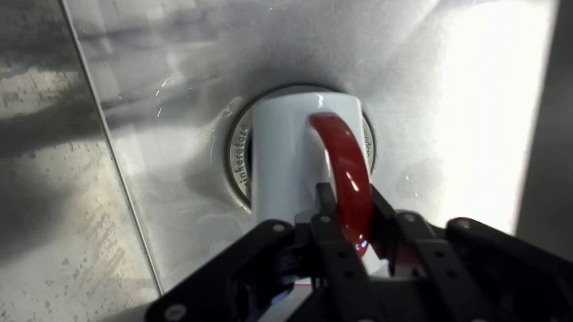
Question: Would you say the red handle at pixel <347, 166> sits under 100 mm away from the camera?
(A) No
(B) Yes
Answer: A

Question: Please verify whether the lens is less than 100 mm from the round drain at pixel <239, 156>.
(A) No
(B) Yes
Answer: A

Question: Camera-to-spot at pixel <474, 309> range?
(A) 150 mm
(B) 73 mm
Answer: B

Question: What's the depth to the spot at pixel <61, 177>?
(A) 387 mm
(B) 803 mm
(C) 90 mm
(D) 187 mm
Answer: D

